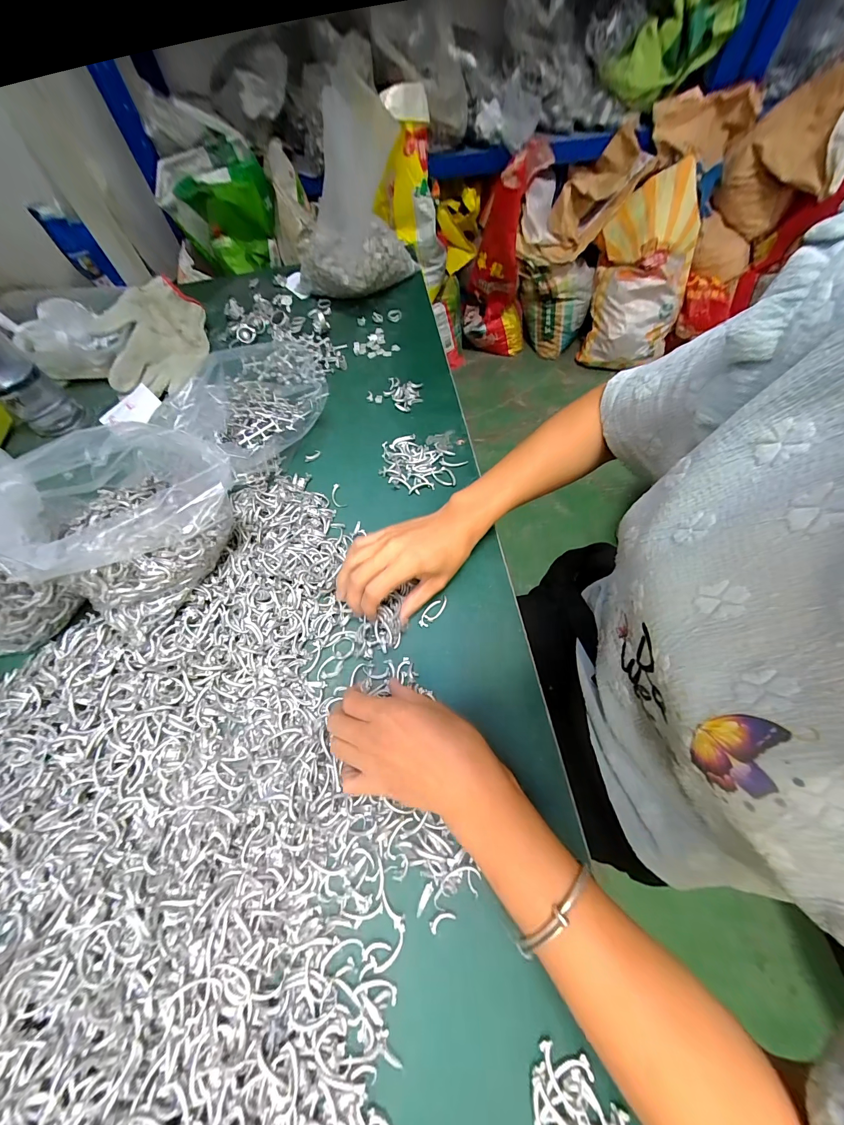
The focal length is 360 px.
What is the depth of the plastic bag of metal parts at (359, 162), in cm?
49.3
